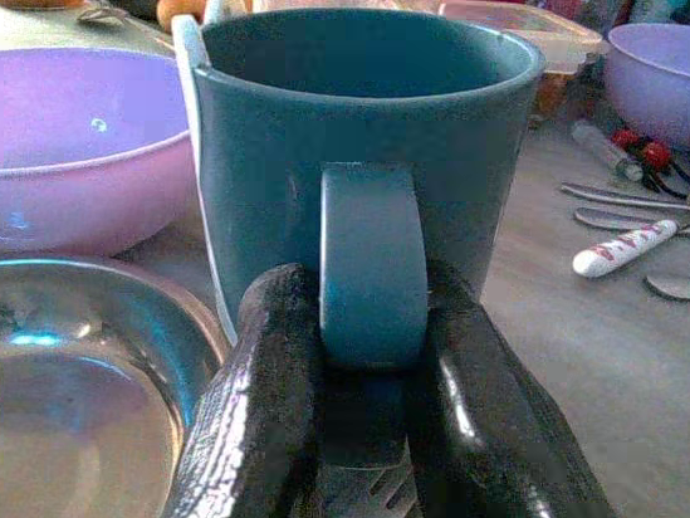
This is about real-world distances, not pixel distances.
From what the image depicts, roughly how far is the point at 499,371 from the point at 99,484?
0.122 m

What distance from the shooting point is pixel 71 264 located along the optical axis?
0.165 metres

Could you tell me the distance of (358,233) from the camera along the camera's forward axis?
7.1 centimetres

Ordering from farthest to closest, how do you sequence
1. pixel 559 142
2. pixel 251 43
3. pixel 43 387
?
pixel 559 142 → pixel 43 387 → pixel 251 43

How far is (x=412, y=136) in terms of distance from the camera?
0.261 ft

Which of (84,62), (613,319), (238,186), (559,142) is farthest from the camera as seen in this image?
(559,142)

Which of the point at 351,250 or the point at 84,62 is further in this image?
the point at 84,62

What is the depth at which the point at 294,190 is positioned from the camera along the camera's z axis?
0.281ft

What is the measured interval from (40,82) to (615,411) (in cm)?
28.8

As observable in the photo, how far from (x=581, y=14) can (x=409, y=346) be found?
501mm

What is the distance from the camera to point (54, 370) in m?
0.160

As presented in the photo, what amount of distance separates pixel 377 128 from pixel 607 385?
5.67 inches

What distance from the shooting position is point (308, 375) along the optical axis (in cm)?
6.3

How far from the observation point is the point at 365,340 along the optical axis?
66mm

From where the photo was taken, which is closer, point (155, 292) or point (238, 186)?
point (238, 186)

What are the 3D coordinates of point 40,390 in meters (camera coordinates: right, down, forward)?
(-0.096, 0.041, 0.155)

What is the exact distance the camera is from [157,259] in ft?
0.684

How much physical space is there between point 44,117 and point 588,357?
269 millimetres

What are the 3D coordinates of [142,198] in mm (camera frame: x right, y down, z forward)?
(-71, -21, 174)

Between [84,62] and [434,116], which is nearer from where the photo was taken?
[434,116]

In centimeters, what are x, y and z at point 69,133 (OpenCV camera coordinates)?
(-14.0, -6.4, 25.1)

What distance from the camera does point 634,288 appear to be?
0.724ft

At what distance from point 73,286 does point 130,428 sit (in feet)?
0.170
